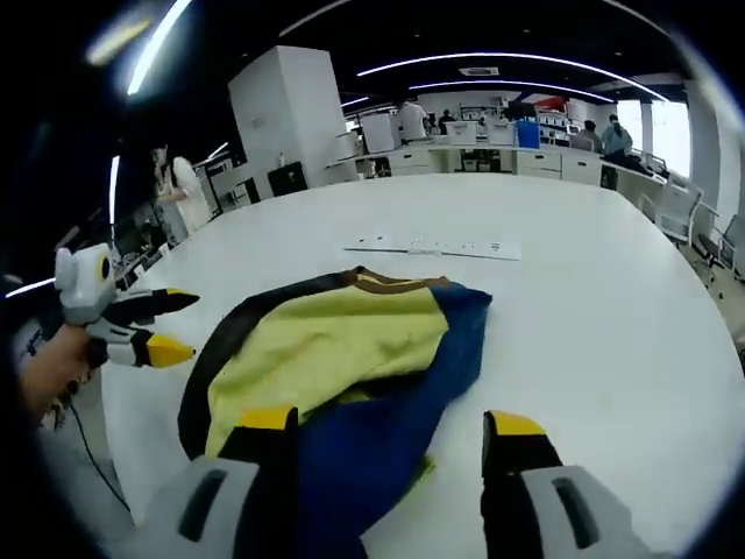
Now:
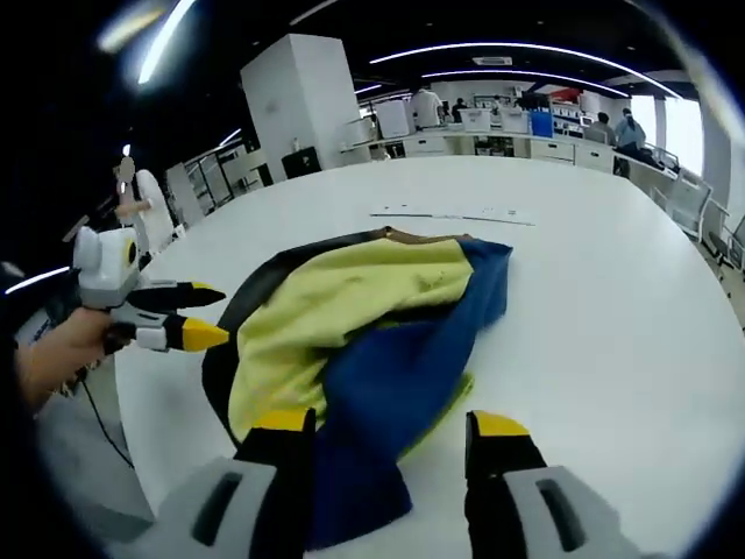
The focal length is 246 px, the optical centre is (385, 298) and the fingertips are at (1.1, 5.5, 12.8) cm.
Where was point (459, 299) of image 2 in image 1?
[428, 368]
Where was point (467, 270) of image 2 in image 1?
[440, 329]
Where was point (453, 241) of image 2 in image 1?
[426, 290]
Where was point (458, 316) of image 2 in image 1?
[426, 388]
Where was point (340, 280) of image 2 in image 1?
[309, 334]
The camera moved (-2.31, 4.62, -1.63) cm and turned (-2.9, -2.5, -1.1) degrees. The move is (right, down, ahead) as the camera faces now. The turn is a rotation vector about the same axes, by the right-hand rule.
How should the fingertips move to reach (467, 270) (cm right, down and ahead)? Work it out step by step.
Match in image 1: (440, 329)
Lens distortion: small
With the camera's turn undone = (440, 329) rotated by (2.9, 2.5, 1.1) degrees = (451, 318)
Disparity in y = 318 − 270 = 48 px
Pixels from centre = 318 − 298 = 20 px
Depth = (focal length × move down − pixels from centre × move ahead) / disparity = (246 × 4.62 − 20 × (-1.63)) / 48 = (1136.52 − (-32.6)) / 48 = 1169.12 / 48 = 24.4 cm
Right of the camera ≈ 8.5 cm
Down from the camera ≈ -2.9 cm
Offset = (right, down, depth) − fingertips = (8.5, -2.9, 24.4) − (1.1, 5.5, 12.8) = (7.4, -8.4, 11.6) cm
Would closing now pinch that exact spot? no
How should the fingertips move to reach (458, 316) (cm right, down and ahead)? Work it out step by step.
Match in image 1: (426, 388)
Lens distortion: too large to triangulate
Depth by eye ≈ 17.6 cm
Right of the camera ≈ 5.4 cm
Down from the camera ≈ 1.3 cm
Offset = (right, down, depth) − fingertips = (5.4, 1.3, 17.6) − (1.1, 5.5, 12.8) = (4.3, -4.2, 4.8) cm
Would closing now pinch that exact spot? no
